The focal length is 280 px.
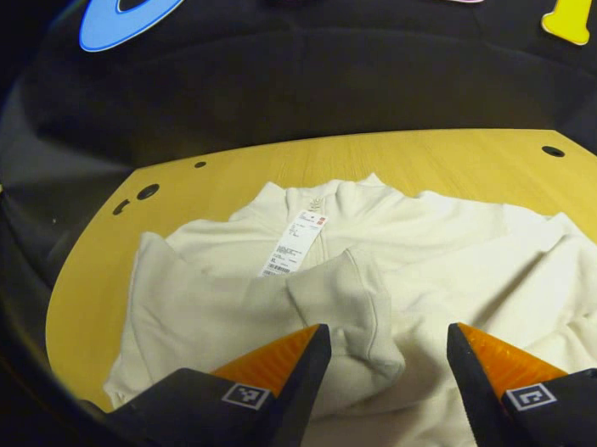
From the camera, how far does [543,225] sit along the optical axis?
217 mm

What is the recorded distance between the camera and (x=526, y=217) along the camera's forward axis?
0.232 metres

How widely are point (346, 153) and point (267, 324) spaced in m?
0.347

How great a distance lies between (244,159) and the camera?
51.0cm

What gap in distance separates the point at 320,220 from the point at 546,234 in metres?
0.270

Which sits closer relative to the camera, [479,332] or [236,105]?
[479,332]

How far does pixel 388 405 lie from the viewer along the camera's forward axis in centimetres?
13.6

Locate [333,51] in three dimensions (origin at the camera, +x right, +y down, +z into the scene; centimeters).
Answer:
(3.1, -31.0, 35.4)

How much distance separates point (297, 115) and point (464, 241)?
1.252ft

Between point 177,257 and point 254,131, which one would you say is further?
point 254,131

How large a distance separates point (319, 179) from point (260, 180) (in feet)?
0.324

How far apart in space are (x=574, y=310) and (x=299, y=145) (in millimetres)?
521

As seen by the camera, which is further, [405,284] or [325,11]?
[325,11]

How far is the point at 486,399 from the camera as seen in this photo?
5.8 cm

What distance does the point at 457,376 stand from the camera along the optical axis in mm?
90

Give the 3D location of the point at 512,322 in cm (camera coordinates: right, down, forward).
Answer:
(15.8, 9.5, 15.1)

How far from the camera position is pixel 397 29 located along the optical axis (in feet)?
1.003

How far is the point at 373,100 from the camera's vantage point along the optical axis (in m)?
0.430

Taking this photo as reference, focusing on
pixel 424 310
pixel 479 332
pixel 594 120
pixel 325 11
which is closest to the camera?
pixel 479 332

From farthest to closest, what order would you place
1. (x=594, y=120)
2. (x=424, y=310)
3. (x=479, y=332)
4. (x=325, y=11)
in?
(x=594, y=120) > (x=325, y=11) > (x=424, y=310) > (x=479, y=332)

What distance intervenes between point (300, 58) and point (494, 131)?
44.7 cm

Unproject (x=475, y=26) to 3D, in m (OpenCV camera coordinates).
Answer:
(0.256, -0.383, 0.267)

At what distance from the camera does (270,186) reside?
0.391 meters
